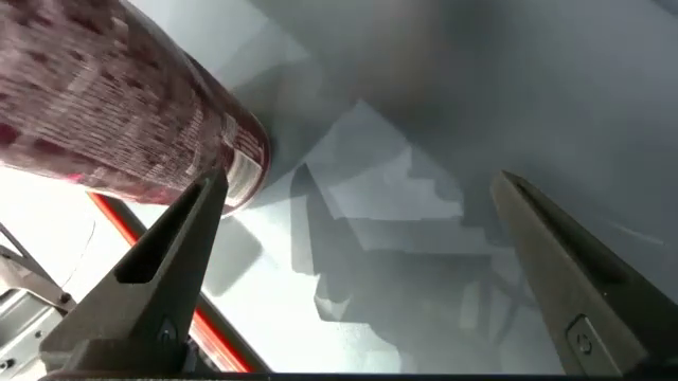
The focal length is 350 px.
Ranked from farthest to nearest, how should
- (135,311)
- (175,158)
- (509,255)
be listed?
(509,255) → (175,158) → (135,311)

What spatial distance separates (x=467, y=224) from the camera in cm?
19.4

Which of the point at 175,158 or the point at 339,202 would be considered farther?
the point at 339,202

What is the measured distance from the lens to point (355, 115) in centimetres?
21.2

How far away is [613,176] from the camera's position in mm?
193

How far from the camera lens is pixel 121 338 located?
6.2cm

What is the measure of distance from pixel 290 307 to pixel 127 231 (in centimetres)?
10.6

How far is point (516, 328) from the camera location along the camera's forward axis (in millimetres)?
181

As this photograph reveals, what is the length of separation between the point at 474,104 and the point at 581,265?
0.483 ft

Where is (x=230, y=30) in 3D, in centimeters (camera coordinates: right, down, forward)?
(-7.1, -10.7, 23.1)

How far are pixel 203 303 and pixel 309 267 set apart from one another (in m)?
0.063

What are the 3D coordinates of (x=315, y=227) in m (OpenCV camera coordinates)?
(-0.013, 0.021, 0.200)

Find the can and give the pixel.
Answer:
(117, 116)

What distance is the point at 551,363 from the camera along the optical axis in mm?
177

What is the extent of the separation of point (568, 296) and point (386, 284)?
0.377 ft

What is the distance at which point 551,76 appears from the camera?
206 mm

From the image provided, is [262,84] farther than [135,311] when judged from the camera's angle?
Yes

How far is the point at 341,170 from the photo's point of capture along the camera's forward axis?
0.205 m
